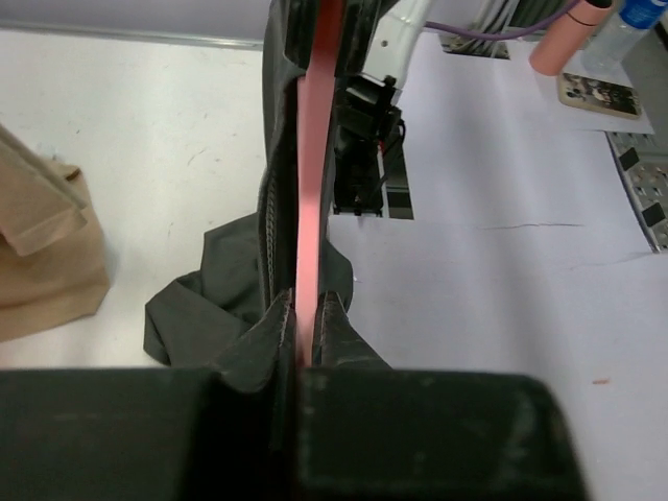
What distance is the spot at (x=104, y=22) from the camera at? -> Its depth is about 68.6 centimeters.
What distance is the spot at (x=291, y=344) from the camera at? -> Its depth is about 10.0 centimeters.
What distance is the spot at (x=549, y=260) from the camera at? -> Its depth is about 58.2 centimeters.
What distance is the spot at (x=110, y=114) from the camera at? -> Its depth is about 58.5 centimeters.
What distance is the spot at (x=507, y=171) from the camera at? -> Its depth is about 64.2 centimeters.
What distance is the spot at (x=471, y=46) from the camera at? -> Its depth is about 74.4 centimeters.
